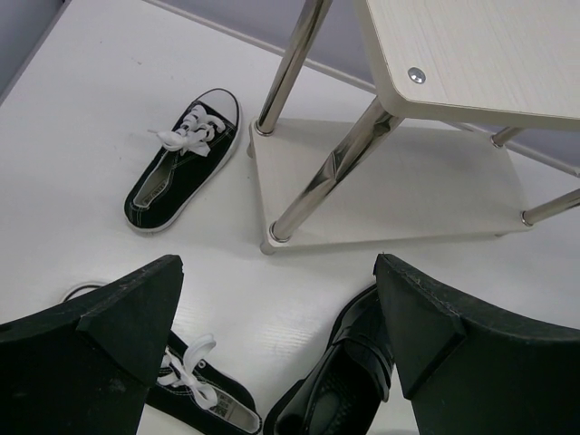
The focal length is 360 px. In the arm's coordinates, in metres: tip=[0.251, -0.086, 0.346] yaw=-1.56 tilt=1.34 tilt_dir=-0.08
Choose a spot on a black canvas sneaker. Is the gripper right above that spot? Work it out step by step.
Black canvas sneaker: pixel (200, 144)
Going straight down, the gripper lands at: (210, 332)
Gap right in the image ≈ -0.029 m
Gap up in the image ≈ 0.243 m
Image right, in the arm's axes = (cos(yaw), sin(yaw)) = (cos(-1.56), sin(-1.56)) = (0.011, -1.000)
Image up, in the arm's axes = (-sin(yaw), cos(yaw)) = (1.000, 0.011)
Move = gap right · image right + gap up · image up = -0.029 · (0.011, -1.000) + 0.243 · (1.000, 0.011) = (0.243, 0.032) m
Goal = tip + move = (0.251, -0.086) + (0.243, 0.032) = (0.494, -0.054) m
Length of the move = √(0.243² + 0.032²) = 0.245 m
Lined up (within 0.02 m)? 0.245 ≥ 0.02, so no
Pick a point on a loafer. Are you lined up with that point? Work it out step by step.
Loafer: pixel (337, 399)
Going straight down, the gripper lands at: (210, 332)
Gap right in the image ≈ 0.149 m
Gap up in the image ≈ -0.063 m
Image right, in the arm's axes = (cos(yaw), sin(yaw)) = (cos(-1.56), sin(-1.56)) = (0.011, -1.000)
Image up, in the arm's axes = (-sin(yaw), cos(yaw)) = (1.000, 0.011)
Move = gap right · image right + gap up · image up = 0.149 · (0.011, -1.000) + (-0.063) · (1.000, 0.011) = (-0.061, -0.150) m
Goal = tip + move = (0.251, -0.086) + (-0.061, -0.150) = (0.190, -0.236) m
Length of the move = √((-0.061)² + (-0.150)²) = 0.162 m
Lined up (within 0.02 m)? 0.162 ≥ 0.02, so no
